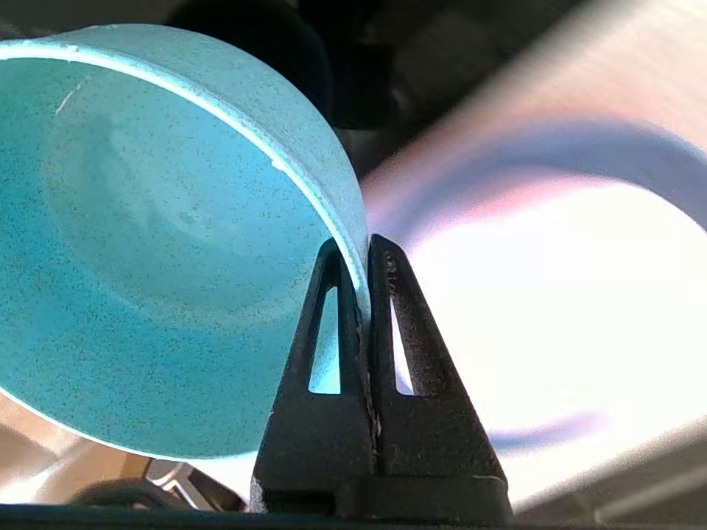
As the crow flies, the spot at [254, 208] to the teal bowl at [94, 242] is 2.6 inches.
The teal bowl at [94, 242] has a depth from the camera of 7.2 inches.
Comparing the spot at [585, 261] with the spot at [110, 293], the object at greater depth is the spot at [585, 261].
